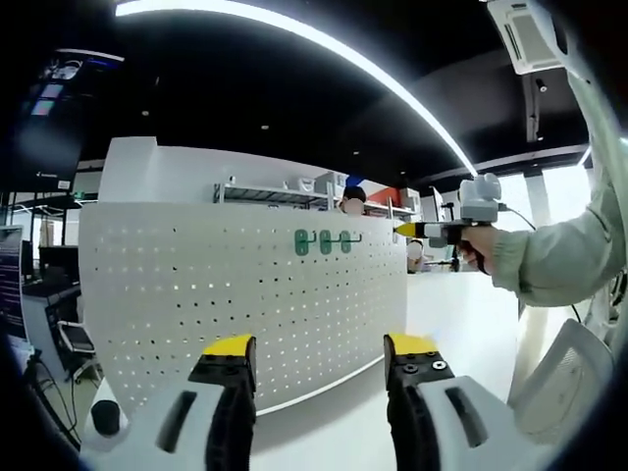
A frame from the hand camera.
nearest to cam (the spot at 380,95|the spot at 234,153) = the spot at 380,95
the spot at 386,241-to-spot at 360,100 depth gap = 1.61 m
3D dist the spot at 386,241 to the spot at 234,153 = 2.88 m
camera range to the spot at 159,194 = 2.04 m
